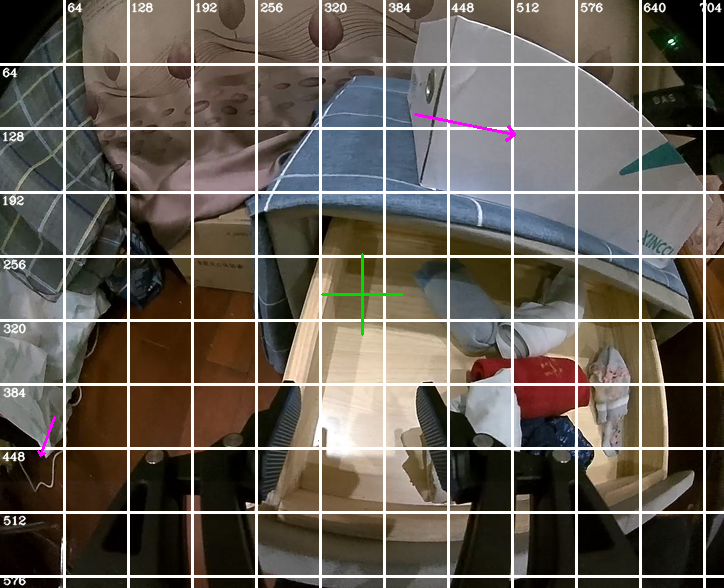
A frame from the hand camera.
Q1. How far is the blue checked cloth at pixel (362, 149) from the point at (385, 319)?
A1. 6.2 inches

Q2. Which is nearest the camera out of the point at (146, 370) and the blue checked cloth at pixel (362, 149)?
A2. the blue checked cloth at pixel (362, 149)

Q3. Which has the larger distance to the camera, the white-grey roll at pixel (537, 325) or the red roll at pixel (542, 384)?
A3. the white-grey roll

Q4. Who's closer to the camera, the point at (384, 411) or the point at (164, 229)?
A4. the point at (384, 411)

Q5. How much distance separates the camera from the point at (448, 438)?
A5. 3.0 inches

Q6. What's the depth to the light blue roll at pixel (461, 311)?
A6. 9.4 inches

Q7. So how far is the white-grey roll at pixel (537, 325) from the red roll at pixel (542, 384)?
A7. 2.3 inches

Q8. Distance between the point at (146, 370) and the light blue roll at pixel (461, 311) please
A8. 27.5 inches

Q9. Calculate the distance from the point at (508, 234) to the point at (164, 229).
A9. 23.4 inches

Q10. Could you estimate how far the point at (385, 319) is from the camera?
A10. 10.6 inches

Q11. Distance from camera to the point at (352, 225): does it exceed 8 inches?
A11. yes

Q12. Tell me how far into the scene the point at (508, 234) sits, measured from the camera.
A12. 5.9 inches

